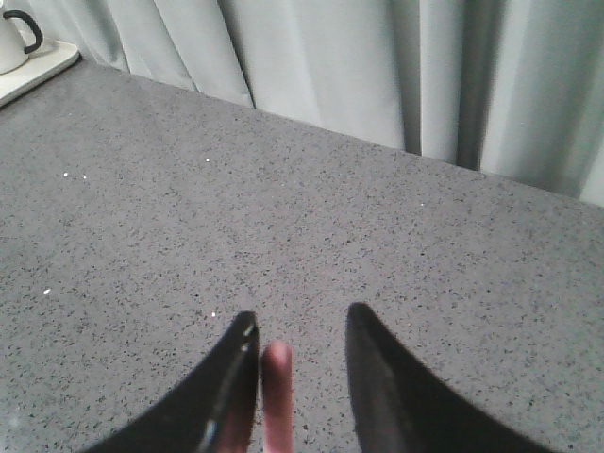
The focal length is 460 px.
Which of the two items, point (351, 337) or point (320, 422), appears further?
point (320, 422)

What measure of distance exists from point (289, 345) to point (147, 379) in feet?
0.338

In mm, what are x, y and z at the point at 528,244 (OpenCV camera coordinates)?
(180, 23, 366)

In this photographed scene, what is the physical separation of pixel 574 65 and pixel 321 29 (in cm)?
20.5

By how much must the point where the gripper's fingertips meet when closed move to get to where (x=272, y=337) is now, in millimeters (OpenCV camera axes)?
(-23, 58, 226)

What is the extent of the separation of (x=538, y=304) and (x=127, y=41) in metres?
0.548

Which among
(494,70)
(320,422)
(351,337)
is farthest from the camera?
(494,70)

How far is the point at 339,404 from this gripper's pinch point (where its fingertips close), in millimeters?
207

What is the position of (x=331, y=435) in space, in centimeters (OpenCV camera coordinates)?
(2.0, 13.6, 29.0)

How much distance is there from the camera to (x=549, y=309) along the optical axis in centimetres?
32.7

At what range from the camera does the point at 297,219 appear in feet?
1.382

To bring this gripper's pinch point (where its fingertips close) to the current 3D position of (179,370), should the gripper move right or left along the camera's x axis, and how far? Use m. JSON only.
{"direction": "left", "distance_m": 0.088}

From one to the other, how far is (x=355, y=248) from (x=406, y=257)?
4.2cm

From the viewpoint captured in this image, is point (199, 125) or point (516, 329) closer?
point (516, 329)

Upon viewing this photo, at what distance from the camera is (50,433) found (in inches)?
12.41

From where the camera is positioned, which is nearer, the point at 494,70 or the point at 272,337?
the point at 272,337

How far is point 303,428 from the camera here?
295 millimetres

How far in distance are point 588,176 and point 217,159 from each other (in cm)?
34.8

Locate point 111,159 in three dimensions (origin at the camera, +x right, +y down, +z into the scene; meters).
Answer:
(-0.211, -0.064, 0.528)

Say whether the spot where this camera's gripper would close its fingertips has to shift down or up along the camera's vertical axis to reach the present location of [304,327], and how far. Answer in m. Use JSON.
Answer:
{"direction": "down", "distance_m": 0.051}

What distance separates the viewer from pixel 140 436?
6.4cm

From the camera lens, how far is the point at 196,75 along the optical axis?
56.2 cm

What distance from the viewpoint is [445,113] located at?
42.0 centimetres

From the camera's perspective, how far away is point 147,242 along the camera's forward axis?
42.8 centimetres

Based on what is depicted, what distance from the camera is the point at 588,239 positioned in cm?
36.3

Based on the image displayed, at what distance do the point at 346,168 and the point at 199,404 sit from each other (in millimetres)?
399

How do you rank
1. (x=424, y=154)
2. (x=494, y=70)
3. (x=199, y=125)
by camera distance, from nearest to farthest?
(x=494, y=70)
(x=424, y=154)
(x=199, y=125)
